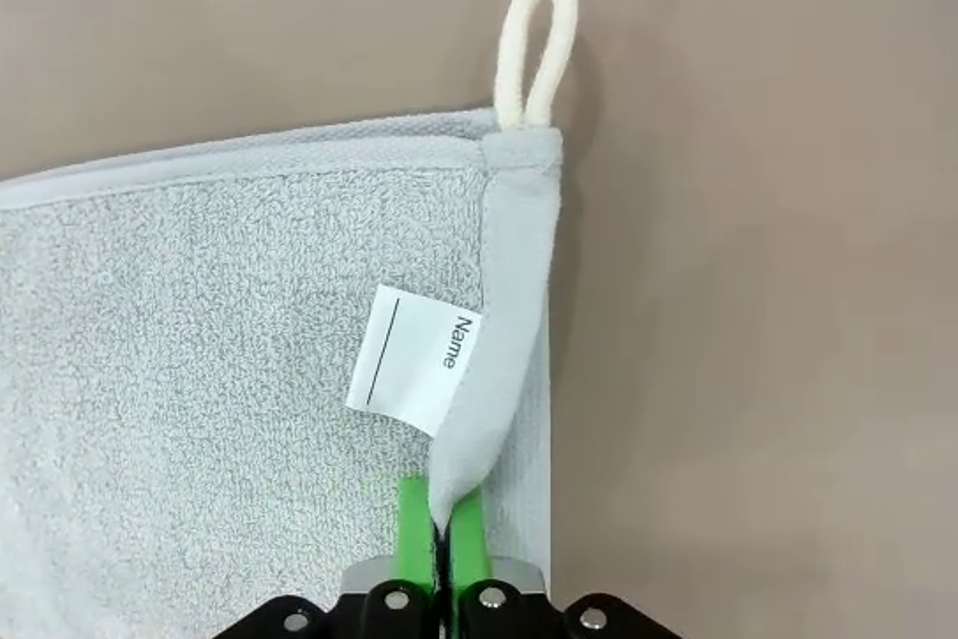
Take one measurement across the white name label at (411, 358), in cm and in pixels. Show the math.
Actual size: about 3.1 cm
Endpoints: (392, 417), (432, 299)
Apparent size = sqrt((432 - 392)^2 + (417 - 299)^2) = 125 px
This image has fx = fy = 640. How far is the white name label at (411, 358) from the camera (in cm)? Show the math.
Depth = focal length * actual size / apparent size = 640 * 3.1 / 125 = 15.9 cm
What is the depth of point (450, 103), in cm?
14.3
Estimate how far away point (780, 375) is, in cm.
14.5
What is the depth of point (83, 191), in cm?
16.1
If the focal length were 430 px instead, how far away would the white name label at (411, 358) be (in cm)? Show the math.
Depth = focal length * actual size / apparent size = 430 * 3.1 / 125 = 10.7 cm
